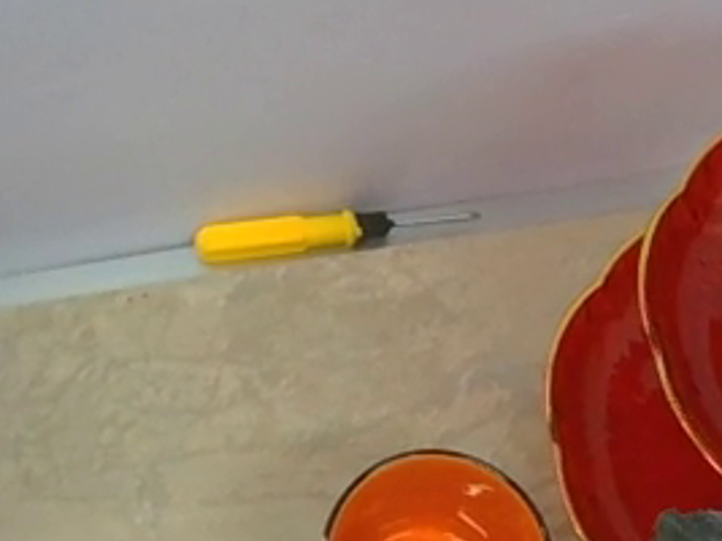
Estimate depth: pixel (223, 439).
about 541 millimeters
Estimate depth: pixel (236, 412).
about 549 millimeters
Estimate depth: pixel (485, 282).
about 584 millimeters
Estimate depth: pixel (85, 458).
about 536 millimeters
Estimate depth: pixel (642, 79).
about 573 millimeters
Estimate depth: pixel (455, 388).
about 555 millimeters
